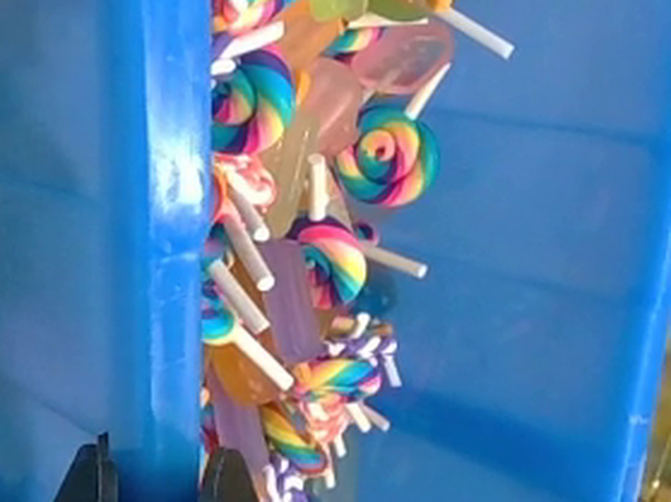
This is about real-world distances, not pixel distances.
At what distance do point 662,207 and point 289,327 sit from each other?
9.0 cm

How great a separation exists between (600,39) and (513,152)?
0.110 ft

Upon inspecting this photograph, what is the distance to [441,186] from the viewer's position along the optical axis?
0.870 ft

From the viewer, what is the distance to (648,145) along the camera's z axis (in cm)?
23.0

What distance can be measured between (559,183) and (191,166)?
144 mm

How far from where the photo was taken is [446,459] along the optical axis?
272mm

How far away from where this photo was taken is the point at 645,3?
0.23 metres

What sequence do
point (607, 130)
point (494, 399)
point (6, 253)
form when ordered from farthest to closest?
point (494, 399), point (607, 130), point (6, 253)

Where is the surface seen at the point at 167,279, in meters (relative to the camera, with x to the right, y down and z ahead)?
(-0.022, 0.004, 0.120)

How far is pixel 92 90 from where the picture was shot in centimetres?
12.0

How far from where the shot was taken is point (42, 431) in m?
0.15

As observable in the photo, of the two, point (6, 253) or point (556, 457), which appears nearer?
point (6, 253)

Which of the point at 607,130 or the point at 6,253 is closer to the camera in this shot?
the point at 6,253

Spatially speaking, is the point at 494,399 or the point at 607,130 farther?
the point at 494,399

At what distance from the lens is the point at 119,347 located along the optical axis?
123 mm

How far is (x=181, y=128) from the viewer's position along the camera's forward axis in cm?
11.8

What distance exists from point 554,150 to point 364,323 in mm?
69

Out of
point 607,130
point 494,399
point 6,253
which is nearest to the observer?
point 6,253

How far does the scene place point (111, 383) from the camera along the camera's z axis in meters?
0.13

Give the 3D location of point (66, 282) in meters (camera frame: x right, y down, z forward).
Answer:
(-0.040, 0.005, 0.137)

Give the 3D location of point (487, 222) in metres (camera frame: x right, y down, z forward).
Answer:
(0.039, -0.007, 0.259)

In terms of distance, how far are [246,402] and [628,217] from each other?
100 mm

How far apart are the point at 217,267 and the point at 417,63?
0.298ft
